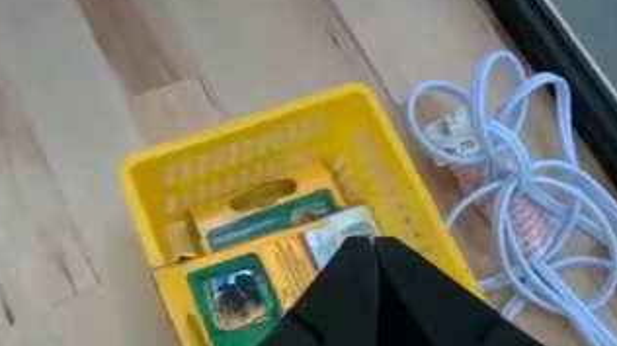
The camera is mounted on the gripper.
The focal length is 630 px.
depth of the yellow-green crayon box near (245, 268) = 24.7 centimeters
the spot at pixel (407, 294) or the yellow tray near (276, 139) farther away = the yellow tray near (276, 139)
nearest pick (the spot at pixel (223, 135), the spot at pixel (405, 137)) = the spot at pixel (223, 135)
